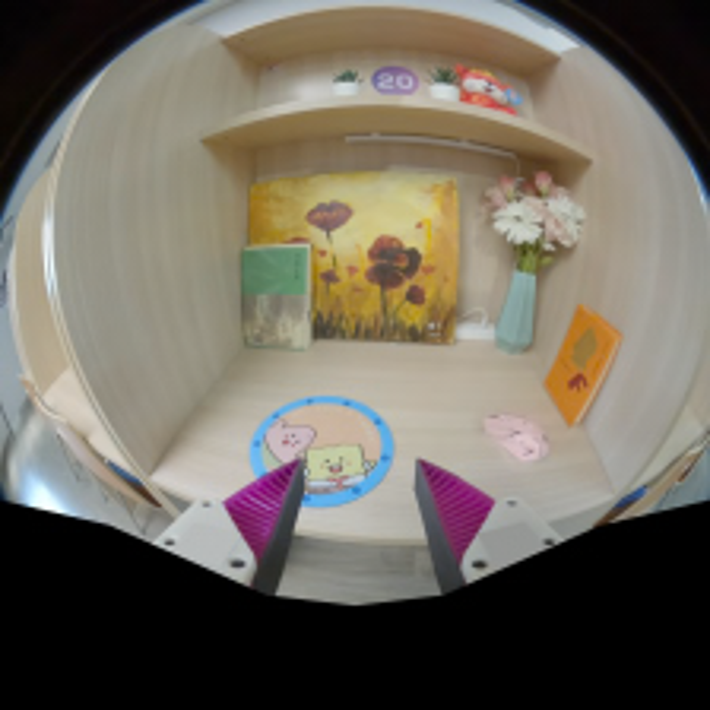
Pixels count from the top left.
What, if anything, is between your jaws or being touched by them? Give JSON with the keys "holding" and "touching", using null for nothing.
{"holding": null, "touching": null}
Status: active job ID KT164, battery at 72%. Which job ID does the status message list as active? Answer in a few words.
KT164
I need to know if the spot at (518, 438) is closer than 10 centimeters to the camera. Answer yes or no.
No
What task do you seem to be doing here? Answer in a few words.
Perhaps tidying or arranging desk items
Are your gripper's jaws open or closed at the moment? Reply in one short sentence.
The gripper is open.
